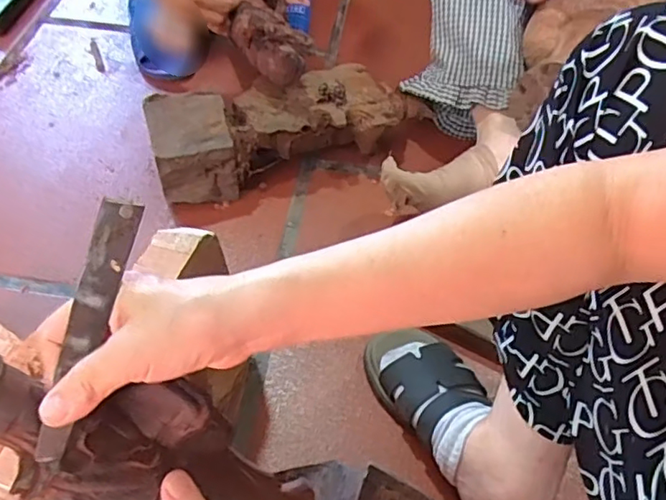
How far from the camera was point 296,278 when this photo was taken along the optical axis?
29.0cm

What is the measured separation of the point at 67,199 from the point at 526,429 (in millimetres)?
636

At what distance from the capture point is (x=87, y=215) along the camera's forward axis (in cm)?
75.5

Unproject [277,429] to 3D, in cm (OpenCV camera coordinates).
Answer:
(-5.8, 18.8, 60.2)

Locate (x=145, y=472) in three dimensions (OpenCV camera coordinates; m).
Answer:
(-0.109, 0.129, 0.333)

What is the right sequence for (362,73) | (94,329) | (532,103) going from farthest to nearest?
(362,73)
(532,103)
(94,329)

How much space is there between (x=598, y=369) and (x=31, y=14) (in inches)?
41.72

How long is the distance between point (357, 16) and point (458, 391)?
2.270ft

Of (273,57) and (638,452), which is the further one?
(273,57)

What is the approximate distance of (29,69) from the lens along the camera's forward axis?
92.4cm

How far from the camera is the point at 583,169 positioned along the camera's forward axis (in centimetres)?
30.8

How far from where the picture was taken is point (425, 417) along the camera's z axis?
54.7 centimetres

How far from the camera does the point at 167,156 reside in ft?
2.27

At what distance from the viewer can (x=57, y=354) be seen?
29.4cm

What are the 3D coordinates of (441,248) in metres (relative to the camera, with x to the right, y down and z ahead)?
(0.056, -0.001, 0.298)

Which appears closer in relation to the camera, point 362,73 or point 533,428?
point 533,428

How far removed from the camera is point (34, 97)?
88.0 cm

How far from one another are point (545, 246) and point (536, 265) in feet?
0.04

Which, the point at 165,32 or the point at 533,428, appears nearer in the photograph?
the point at 533,428

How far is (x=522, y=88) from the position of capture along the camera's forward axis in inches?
26.23

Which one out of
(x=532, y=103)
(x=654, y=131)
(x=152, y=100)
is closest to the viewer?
(x=654, y=131)

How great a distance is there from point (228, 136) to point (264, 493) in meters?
0.46
